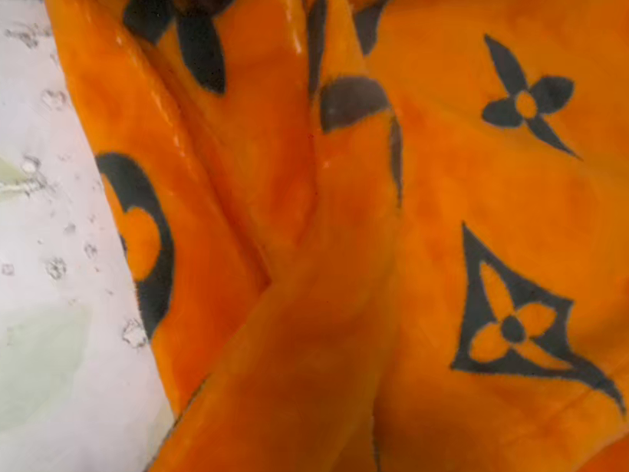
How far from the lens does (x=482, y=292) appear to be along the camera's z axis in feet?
0.674

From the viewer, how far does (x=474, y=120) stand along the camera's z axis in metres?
0.225

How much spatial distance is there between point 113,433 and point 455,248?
0.132 m

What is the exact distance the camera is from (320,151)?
0.477 ft

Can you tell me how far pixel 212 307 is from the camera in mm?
149

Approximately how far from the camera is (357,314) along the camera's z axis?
0.422ft

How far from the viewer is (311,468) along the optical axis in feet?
0.368

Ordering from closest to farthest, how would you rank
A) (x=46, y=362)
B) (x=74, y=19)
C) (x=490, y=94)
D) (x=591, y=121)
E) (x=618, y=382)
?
(x=46, y=362)
(x=74, y=19)
(x=618, y=382)
(x=490, y=94)
(x=591, y=121)

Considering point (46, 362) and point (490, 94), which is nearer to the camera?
point (46, 362)

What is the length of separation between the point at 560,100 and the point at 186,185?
6.71 inches

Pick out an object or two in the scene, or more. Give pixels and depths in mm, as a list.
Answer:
- pillowcase (527, 167): 226 mm

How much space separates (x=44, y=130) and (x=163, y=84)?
1.73 inches

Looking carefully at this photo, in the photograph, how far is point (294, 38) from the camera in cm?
15.5

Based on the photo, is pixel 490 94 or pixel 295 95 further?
pixel 490 94

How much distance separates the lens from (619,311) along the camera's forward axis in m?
0.232

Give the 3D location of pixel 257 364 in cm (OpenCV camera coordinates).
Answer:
(-1.3, 2.7, 11.6)

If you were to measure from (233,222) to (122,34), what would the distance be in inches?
2.62

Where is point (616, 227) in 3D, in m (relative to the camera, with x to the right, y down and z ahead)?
(0.107, -0.001, 0.240)
